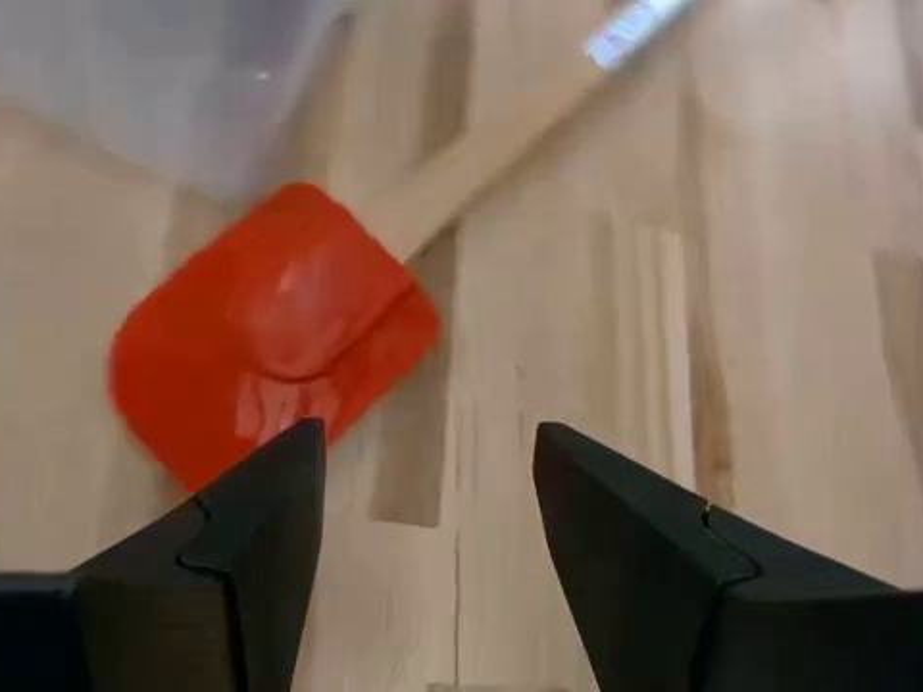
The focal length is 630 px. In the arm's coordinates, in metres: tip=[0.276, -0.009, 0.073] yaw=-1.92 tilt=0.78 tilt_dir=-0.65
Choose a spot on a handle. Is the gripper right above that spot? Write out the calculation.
Handle: at (404, 218)
Where the gripper would land: (346, 511)
Error right in the image ~ 0.016 m
Error up in the image ~ 0.092 m
Image right, in the arm's axes = (cos(yaw), sin(yaw)) = (cos(-1.92), sin(-1.92)) = (-0.342, -0.940)
Image up, in the arm's axes = (-sin(yaw), cos(yaw)) = (0.940, -0.342)
Move = error right * image right + error up * image up = 0.016 * (-0.342, -0.940) + 0.092 * (0.940, -0.342) = (0.081, -0.047) m
New position = tip + move = (0.276, -0.009) + (0.081, -0.047) = (0.357, -0.056) m
Length of the move = sqrt(0.081**2 + (-0.047)**2) = 0.094 m
Lined up (within 0.02 m)? 0.094 >= 0.02, so no
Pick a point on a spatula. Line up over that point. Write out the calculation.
Spatula: at (285, 327)
Where the gripper would land: (346, 511)
Error right in the image ~ -0.021 m
Error up in the image ~ 0.046 m
Image right, in the arm's axes = (cos(yaw), sin(yaw)) = (cos(-1.92), sin(-1.92)) = (-0.342, -0.940)
Image up, in the arm's axes = (-sin(yaw), cos(yaw)) = (0.940, -0.342)
Move = error right * image right + error up * image up = -0.021 * (-0.342, -0.940) + 0.046 * (0.940, -0.342) = (0.050, 0.004) m
New position = tip + move = (0.276, -0.009) + (0.050, 0.004) = (0.326, -0.005) m
Length of the move = sqrt(0.050**2 + 0.004**2) = 0.050 m
Lined up to begin with (within 0.02 m)? 0.050 >= 0.02, so no
